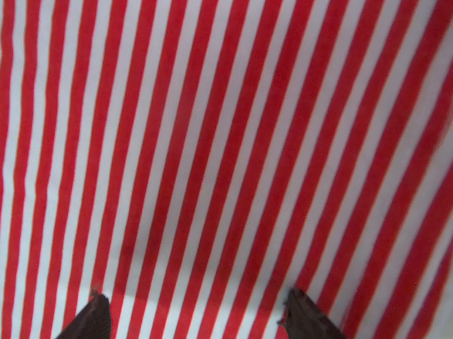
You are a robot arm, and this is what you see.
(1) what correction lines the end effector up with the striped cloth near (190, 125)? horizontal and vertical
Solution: Left: 0.004 meters, up: 0.058 meters.
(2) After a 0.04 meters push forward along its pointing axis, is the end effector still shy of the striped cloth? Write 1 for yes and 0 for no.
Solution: 0
